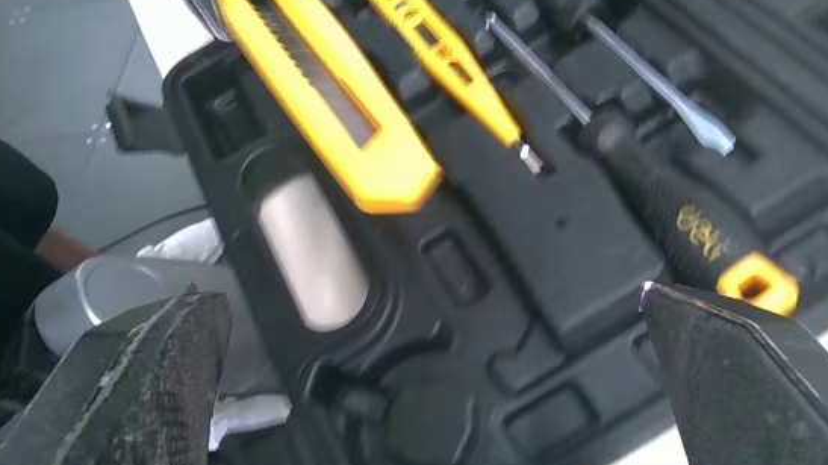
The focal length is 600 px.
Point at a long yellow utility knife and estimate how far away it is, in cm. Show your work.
Location: (448, 59)
Edge pixels: (443, 87), (476, 58)
Apparent span = √((476 - 443)² + (87 - 58)²) = 44 px
Actual span ≈ 1.8 cm
Distance = focal length · actual span / apparent span = 600 · 1.8 / 44 = 24.5 cm
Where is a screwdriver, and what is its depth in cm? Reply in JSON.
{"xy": [710, 246], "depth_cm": 17.7}
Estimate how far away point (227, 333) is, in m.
0.103
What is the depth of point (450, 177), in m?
0.216
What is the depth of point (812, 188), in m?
0.183
